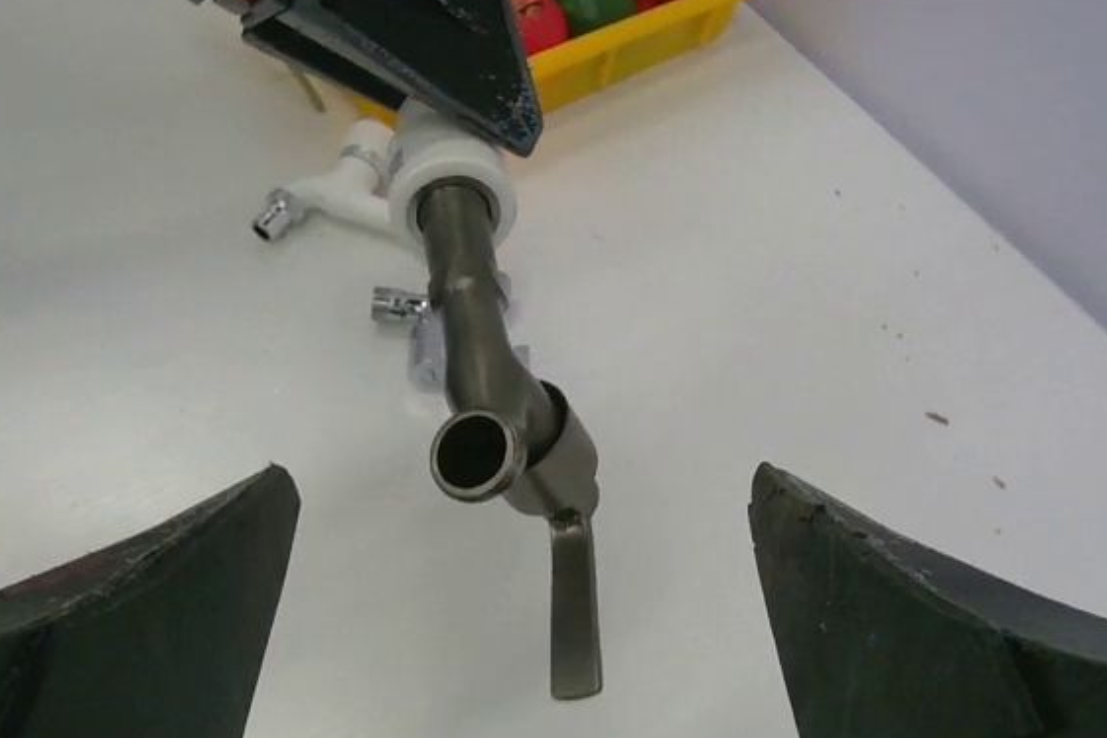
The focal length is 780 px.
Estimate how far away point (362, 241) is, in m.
0.48
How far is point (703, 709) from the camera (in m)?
0.37
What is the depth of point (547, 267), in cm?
49.9
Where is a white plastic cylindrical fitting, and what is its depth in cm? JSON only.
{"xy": [431, 152], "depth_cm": 21.2}
